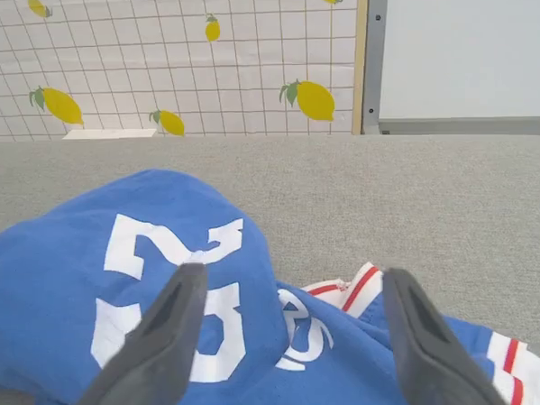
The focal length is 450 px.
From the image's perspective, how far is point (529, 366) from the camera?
20.6cm

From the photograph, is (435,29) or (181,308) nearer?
(181,308)

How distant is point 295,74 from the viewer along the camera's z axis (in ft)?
2.854

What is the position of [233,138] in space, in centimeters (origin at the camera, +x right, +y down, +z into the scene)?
(-3.7, -6.4, 45.9)

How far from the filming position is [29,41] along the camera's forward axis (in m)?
0.897

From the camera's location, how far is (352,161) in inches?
16.37

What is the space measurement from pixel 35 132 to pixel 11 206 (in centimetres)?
73.6

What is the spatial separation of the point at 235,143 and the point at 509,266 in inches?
10.61

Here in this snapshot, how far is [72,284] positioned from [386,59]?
3.016ft

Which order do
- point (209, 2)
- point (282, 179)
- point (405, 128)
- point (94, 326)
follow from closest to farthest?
1. point (94, 326)
2. point (282, 179)
3. point (209, 2)
4. point (405, 128)

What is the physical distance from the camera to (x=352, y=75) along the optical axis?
85.6 centimetres

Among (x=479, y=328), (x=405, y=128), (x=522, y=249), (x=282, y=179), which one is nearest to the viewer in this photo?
(x=479, y=328)

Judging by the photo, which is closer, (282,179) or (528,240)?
(528,240)

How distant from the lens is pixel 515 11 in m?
0.897

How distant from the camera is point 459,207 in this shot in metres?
0.357

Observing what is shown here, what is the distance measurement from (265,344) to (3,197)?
0.302 m

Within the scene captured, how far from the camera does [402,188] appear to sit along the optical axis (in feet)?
1.249

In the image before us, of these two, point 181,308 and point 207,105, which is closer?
point 181,308

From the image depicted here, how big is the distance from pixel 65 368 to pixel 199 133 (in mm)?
815

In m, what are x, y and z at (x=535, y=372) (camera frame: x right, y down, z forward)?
(0.127, 0.081, 0.203)

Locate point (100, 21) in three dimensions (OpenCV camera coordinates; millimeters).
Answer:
(-318, -339, 859)

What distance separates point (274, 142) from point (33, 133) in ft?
2.588

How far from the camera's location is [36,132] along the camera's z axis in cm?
101.9
